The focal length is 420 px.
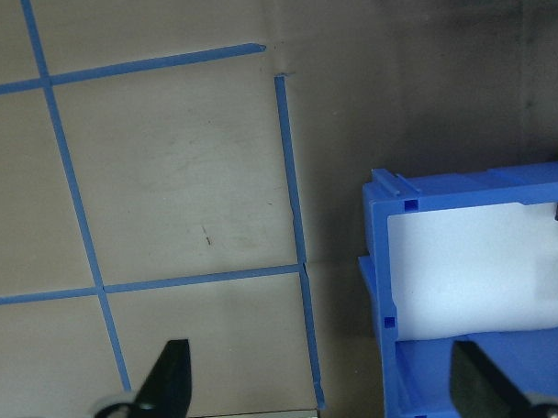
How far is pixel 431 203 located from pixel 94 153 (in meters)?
0.34

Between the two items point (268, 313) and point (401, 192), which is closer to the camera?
point (401, 192)

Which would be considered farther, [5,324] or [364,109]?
[5,324]

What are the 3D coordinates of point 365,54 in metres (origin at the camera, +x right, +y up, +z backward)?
(0.084, 0.151, -0.415)

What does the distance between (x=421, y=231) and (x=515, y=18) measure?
219 millimetres

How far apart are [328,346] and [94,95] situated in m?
0.38

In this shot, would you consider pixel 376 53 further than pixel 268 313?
No

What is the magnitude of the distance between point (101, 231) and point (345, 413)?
36.6 cm

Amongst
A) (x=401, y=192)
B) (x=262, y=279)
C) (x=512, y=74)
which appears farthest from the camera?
(x=262, y=279)

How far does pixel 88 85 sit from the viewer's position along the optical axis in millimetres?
436

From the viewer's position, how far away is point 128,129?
446mm

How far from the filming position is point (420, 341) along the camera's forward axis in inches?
18.23

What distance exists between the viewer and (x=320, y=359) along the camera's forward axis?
50.5 cm

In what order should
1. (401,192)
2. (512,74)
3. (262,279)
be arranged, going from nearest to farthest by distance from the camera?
(401,192), (512,74), (262,279)

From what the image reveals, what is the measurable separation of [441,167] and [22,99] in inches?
17.39

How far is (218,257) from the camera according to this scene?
18.79 inches

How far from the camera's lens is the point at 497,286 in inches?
17.54

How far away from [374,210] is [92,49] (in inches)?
12.78

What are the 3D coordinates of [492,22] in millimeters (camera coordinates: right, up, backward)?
(201, 176, -402)

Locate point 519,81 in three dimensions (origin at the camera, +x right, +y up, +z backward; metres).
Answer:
(0.234, 0.124, -0.414)

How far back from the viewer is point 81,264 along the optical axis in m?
0.49

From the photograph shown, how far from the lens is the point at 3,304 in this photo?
0.51 meters

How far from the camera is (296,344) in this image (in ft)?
1.64
